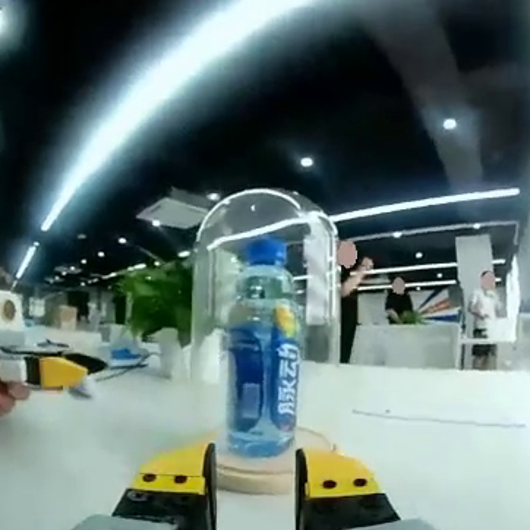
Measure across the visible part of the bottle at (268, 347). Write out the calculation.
Physical size: about 6.7 cm
Opposite edges: (227, 347), (299, 347)
Size in the image = 299 - 227 = 72 px
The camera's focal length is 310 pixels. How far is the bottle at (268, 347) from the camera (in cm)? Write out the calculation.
Depth = focal length * physical size / size in the image = 310 * 6.7 / 72 = 28.8 cm
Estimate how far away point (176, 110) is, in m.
2.412
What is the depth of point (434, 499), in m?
0.176
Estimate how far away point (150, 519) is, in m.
0.061
